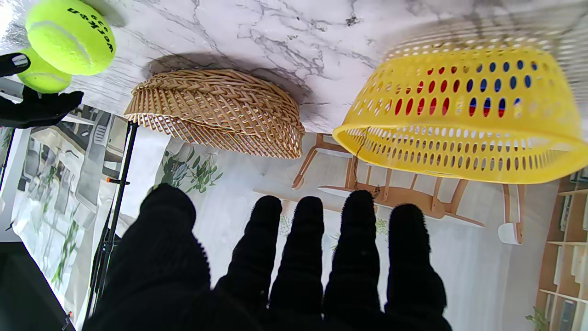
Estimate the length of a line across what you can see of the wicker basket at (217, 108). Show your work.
Actual span ≈ 24.5 cm
Opposite edges: (133, 90), (301, 124)
Span in the image = √((301 − 133)² + (124 − 90)²) = 171 px
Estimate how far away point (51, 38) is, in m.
0.207
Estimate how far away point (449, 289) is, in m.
0.590
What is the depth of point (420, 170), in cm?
29.1
